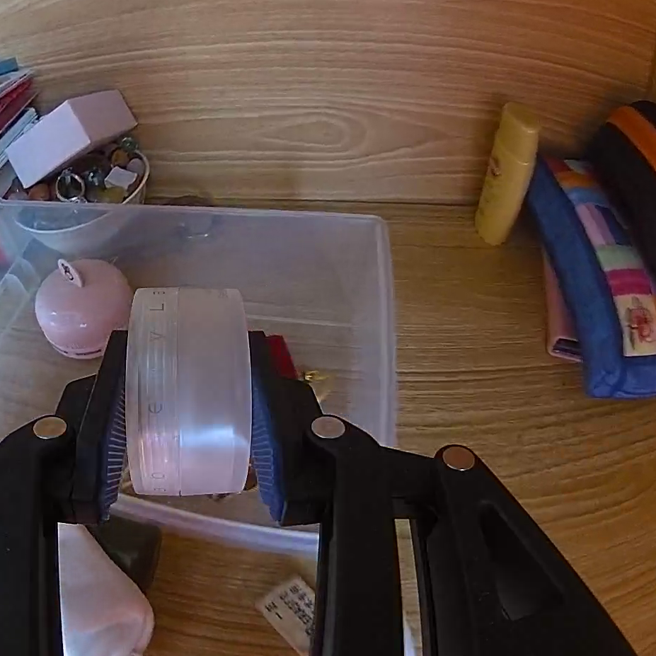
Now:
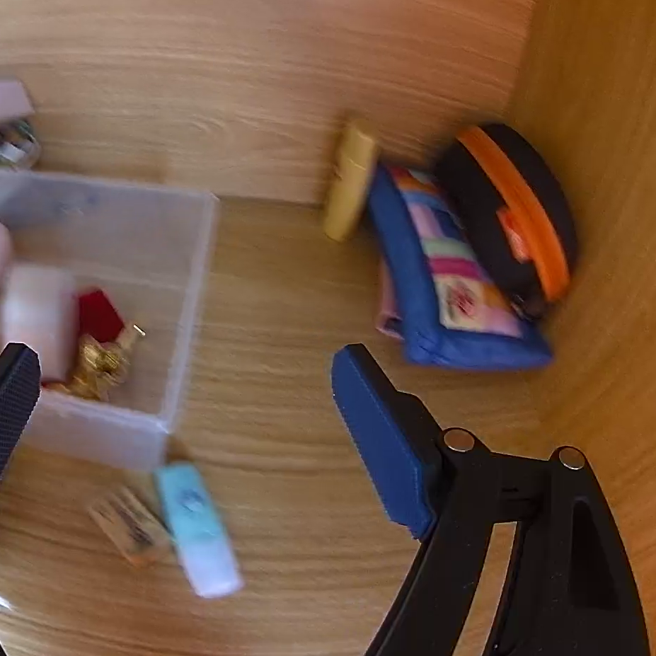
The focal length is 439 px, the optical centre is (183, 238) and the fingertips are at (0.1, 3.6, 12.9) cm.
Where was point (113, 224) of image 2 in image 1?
[252, 254]
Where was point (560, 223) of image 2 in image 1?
out of view
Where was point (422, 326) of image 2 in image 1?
[607, 359]
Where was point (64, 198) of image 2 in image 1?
[186, 227]
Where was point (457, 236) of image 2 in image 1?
[625, 241]
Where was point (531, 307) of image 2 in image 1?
out of view
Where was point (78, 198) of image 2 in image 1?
[204, 226]
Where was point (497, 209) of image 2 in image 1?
out of view
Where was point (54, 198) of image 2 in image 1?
[174, 227]
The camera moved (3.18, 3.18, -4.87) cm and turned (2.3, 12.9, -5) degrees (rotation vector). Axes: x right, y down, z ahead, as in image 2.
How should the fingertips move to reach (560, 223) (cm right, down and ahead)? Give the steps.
Match in image 1: out of view, so can't triangulate
Depth by eye ≈ 19.7 cm
Right of the camera ≈ 23.5 cm
Down from the camera ≈ -0.9 cm
From the fingertips = (right, down, depth) − fingertips = (23.5, -0.9, 19.7) − (0.1, 3.6, 12.9) = (23.4, -4.5, 6.8) cm
Is that point where the fingertips would close? no
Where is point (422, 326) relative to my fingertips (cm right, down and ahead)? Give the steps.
Match in image 1: (607, 359)
Lens distortion: too large to triangulate
Depth by eye ≈ 22.3 cm
Right of the camera ≈ 13.8 cm
Down from the camera ≈ 5.1 cm
From the fingertips = (right, down, depth) − fingertips = (13.8, 5.1, 22.3) − (0.1, 3.6, 12.9) = (13.7, 1.5, 9.4) cm
Is that point where the fingertips would close? no
